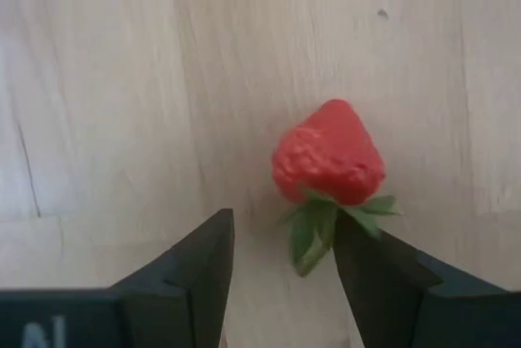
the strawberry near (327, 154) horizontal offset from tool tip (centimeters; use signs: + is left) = -1.0
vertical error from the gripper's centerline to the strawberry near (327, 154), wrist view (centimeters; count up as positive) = +2.9
